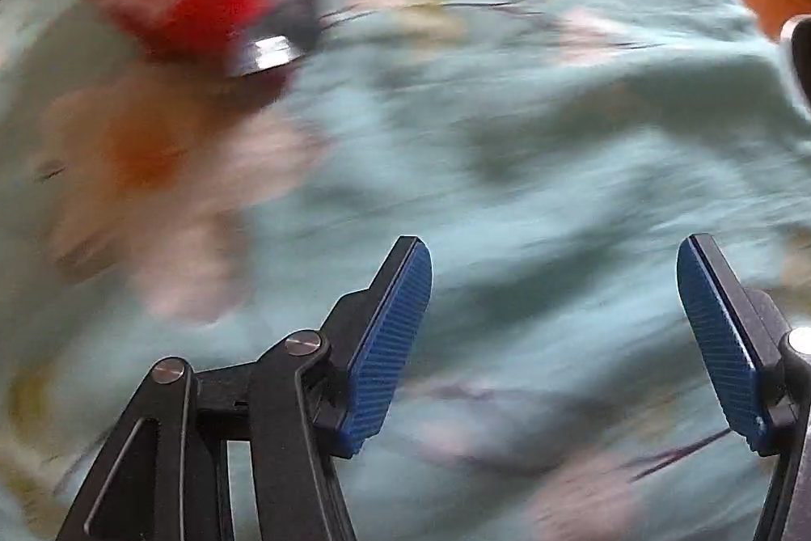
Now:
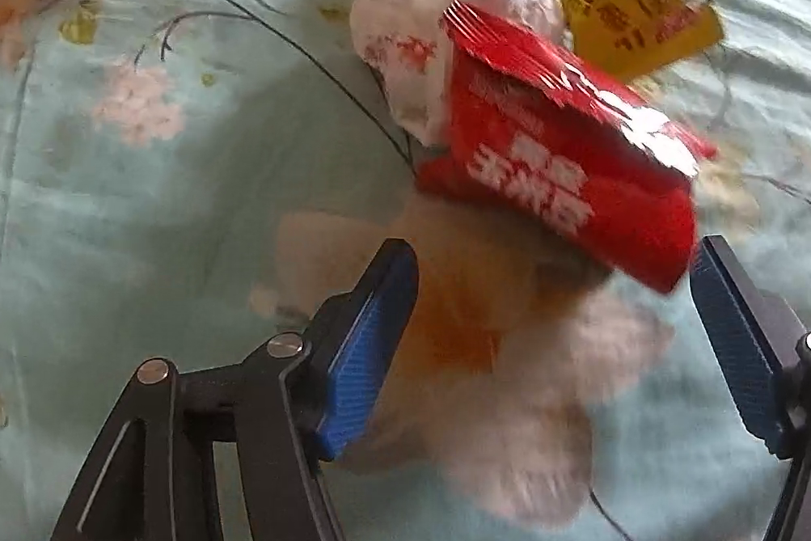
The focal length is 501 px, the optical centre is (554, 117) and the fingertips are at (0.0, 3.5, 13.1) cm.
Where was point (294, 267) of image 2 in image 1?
[53, 134]
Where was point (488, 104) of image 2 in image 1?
out of view
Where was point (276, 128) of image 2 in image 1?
[58, 44]
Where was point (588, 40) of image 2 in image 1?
out of view
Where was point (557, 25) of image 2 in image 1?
out of view
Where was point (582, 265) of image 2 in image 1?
[252, 92]
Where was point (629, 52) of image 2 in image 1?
out of view
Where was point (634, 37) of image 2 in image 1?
out of view
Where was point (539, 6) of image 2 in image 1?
out of view
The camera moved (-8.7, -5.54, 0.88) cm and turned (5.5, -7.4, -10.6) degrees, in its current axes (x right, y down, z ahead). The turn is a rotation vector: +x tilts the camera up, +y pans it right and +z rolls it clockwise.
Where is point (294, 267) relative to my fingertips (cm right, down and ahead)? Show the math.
Match in image 1: (53, 134)
Lens distortion: too large to triangulate
Depth ≈ 12.0 cm
Right of the camera ≈ -7.2 cm
Down from the camera ≈ 4.1 cm
From the fingertips = (right, down, depth) − fingertips = (-7.2, 4.1, 12.0) − (0.0, 3.5, 13.1) = (-7.2, 0.6, -1.1) cm
Is that point where the fingertips would close? no
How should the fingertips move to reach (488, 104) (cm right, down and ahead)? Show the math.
Match in image 1: out of view, so can't triangulate
Depth ≈ 11.1 cm
Right of the camera = (x − centre x) × depth / focal length = (488 − 554) × 11.1 / 501 = -1.5 cm
Down from the camera = (y − centre y) × depth / focal length = (104 − 117) × 11.1 / 501 = -0.3 cm
From the fingertips = (right, down, depth) − fingertips = (-1.5, -0.3, 11.1) − (0.0, 3.5, 13.1) = (-1.5, -3.8, -2.0) cm
Is that point where the fingertips would close? no
